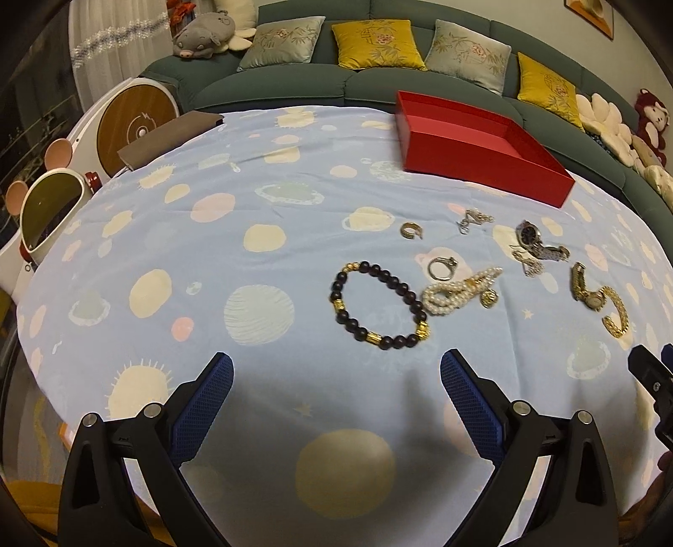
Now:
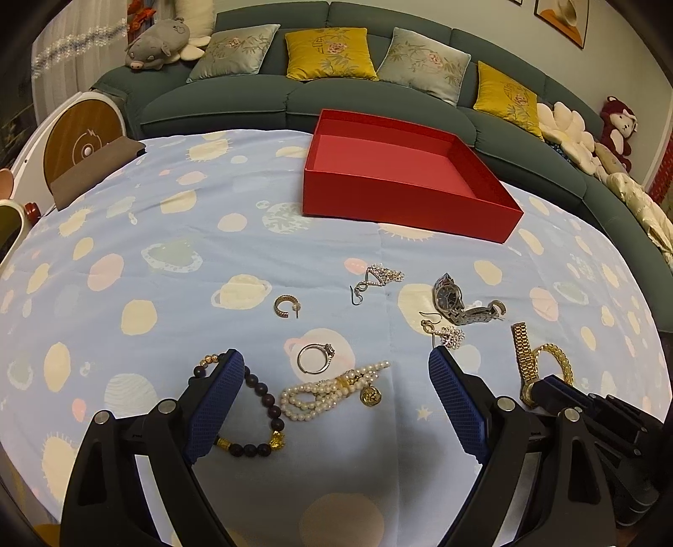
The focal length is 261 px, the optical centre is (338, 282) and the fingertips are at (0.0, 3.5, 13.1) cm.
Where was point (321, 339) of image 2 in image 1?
[445, 255]
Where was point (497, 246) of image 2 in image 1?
[556, 210]
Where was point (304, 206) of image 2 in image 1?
[406, 162]
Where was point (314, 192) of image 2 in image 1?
[416, 150]
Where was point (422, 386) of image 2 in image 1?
[523, 295]
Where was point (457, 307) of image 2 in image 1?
[537, 242]
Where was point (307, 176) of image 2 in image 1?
[413, 136]
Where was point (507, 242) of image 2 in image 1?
[563, 208]
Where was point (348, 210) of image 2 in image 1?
[442, 168]
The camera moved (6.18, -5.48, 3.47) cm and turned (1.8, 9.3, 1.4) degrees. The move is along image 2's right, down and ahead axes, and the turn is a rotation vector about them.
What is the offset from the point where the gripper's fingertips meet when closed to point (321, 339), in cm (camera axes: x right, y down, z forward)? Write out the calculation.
In image 1: (445, 255)
Lens distortion: small
Without the rotation = (445, 255) rotated by (-1.8, -9.3, -1.4) degrees = (397, 262)
Disparity in y = 262 - 339 = -77 px
Pixels from centre = 262 - 282 = -20 px
Depth = (focal length * move down - pixels from centre * move ahead) / disparity = (261 * (-5.48) - (-20) * 3.47) / (-77) = (-1430.28 - (-69.4)) / (-77) = -1360.88 / (-77) = 17.7 cm
Right of the camera = (x - centre x) * depth / focal length = (321 - 338) * 17.7 / 261 = -1.2 cm
Down from the camera = (y - centre y) * depth / focal length = (339 - 282) * 17.7 / 261 = 3.9 cm
From the fingertips = (right, down, depth) - fingertips = (-1.2, 3.9, 17.7) - (0.0, 3.5, 13.1) = (-1.2, 0.4, 4.6) cm
Would closing now pinch that exact spot? no
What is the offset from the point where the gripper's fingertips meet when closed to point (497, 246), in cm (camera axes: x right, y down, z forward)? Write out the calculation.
In image 1: (556, 210)
Lens distortion: too large to triangulate
Depth ≈ 26.2 cm
Right of the camera ≈ 18.7 cm
Down from the camera ≈ -4.2 cm
From the fingertips = (right, down, depth) - fingertips = (18.7, -4.2, 26.2) - (0.0, 3.5, 13.1) = (18.7, -7.7, 13.1) cm
Would closing now pinch that exact spot? no
